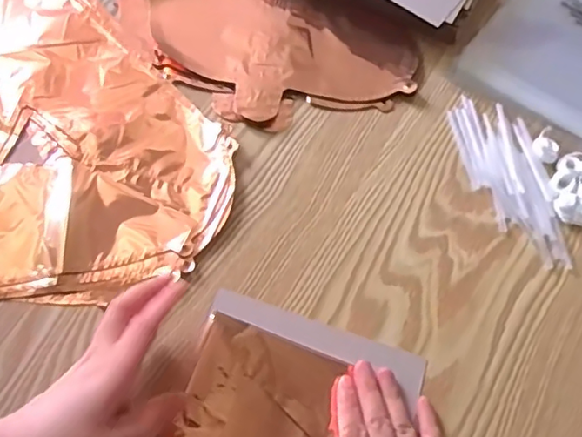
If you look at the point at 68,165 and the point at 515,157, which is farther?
the point at 515,157

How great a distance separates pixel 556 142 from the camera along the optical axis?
1.741 feet

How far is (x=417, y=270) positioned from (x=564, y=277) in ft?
0.380

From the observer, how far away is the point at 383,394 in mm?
420

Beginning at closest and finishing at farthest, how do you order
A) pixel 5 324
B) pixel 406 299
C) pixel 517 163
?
pixel 5 324 → pixel 406 299 → pixel 517 163

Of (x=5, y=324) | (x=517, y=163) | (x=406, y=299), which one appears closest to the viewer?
(x=5, y=324)

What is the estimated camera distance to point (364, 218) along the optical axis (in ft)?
1.608

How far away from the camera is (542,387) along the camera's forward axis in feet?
1.479

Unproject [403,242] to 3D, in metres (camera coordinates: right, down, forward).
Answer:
(0.089, 0.019, 0.484)

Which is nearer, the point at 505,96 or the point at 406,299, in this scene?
the point at 406,299

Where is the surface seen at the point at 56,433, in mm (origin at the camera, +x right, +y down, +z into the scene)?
(-135, 124, 314)

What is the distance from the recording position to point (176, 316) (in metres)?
0.437

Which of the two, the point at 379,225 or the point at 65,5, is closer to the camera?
the point at 379,225

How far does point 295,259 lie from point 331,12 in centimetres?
26.4

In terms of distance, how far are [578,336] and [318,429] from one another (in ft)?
0.705

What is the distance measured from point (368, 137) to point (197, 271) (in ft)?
0.645

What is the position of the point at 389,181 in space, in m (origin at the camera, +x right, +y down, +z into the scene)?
(0.081, -0.032, 0.506)

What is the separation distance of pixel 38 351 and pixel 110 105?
0.226m

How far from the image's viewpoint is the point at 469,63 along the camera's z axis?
56.5 cm

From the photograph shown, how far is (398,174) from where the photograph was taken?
510 mm

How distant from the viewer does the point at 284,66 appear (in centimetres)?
54.0

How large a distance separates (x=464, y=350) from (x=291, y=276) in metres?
0.140

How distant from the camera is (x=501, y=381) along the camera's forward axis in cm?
44.9
